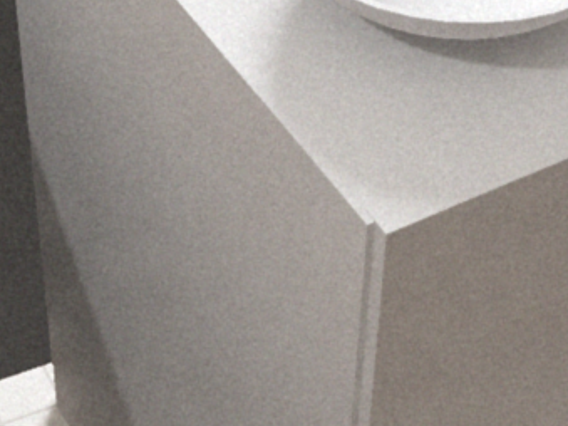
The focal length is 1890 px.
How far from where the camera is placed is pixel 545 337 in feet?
2.753

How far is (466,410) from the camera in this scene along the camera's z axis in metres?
0.845

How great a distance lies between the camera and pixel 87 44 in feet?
3.120

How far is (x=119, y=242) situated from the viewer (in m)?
1.024

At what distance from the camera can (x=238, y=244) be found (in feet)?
2.825

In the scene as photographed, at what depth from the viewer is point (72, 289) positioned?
1.145m

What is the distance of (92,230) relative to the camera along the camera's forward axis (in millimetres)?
1062

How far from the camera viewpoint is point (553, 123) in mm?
770
